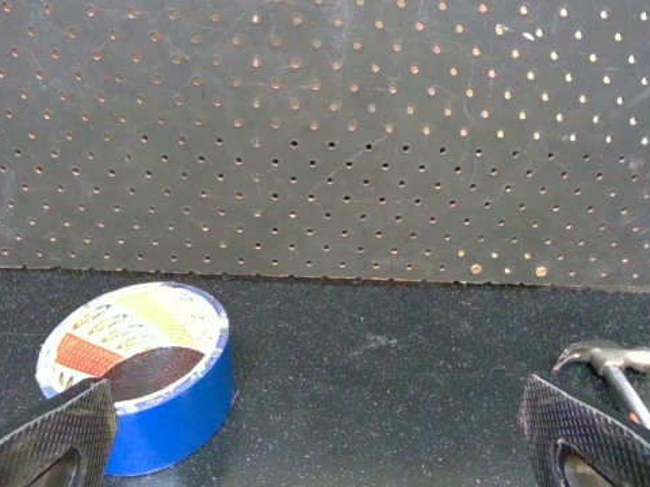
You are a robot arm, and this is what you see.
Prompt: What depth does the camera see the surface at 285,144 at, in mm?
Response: 304 mm

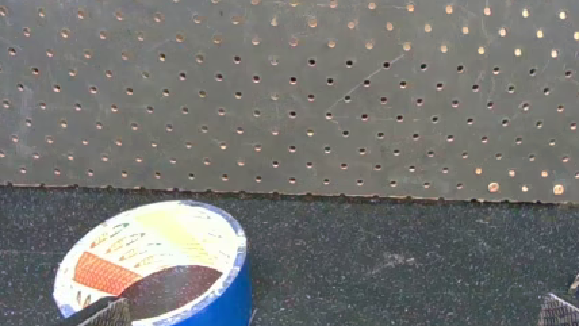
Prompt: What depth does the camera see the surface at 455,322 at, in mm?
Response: 246 mm

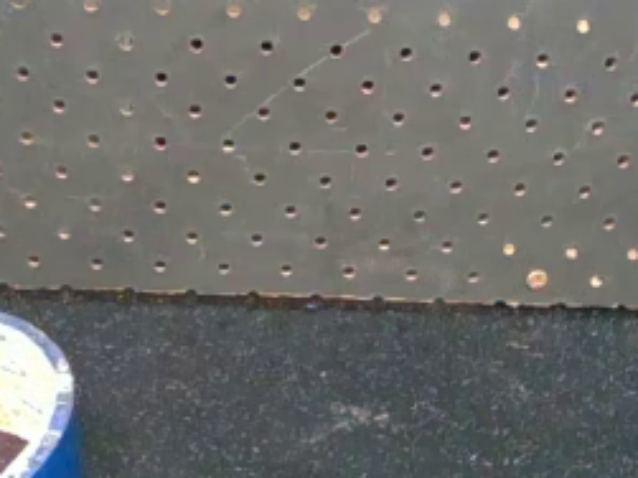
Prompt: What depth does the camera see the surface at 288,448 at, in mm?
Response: 282 mm

